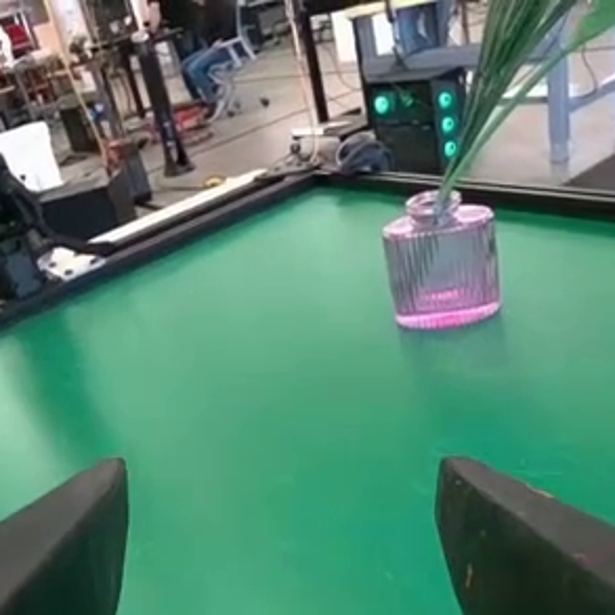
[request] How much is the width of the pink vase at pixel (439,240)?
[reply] 6.7 cm
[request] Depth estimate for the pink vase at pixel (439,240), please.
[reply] 42.5 cm
